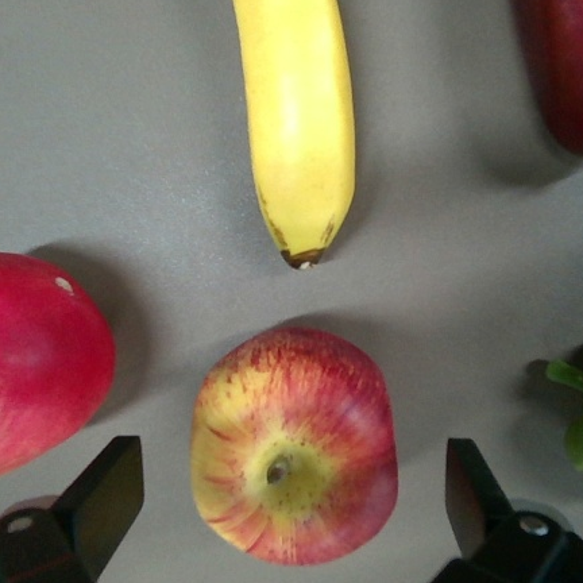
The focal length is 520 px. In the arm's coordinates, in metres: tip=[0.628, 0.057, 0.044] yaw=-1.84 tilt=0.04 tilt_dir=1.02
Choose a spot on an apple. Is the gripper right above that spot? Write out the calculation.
Apple: pixel (293, 460)
Going straight down, the gripper lands at: (294, 468)
Error right in the image ≈ 0.001 m
Error up in the image ≈ 0.005 m
Image right, in the arm's axes = (cos(yaw), sin(yaw)) = (cos(-1.84), sin(-1.84)) = (-0.266, -0.964)
Image up, in the arm's axes = (-sin(yaw), cos(yaw)) = (0.964, -0.266)
Move = error right × image right + error up × image up = 0.001 × (-0.266, -0.964) + 0.005 × (0.964, -0.266) = (0.005, -0.002) m
Goal = tip + move = (0.628, 0.057) + (0.005, -0.002) = (0.633, 0.055) m
Distance to move = √(0.005² + (-0.002)²) = 0.005 m
Lined up (within 0.02 m)? 0.005 < 0.02, so yes
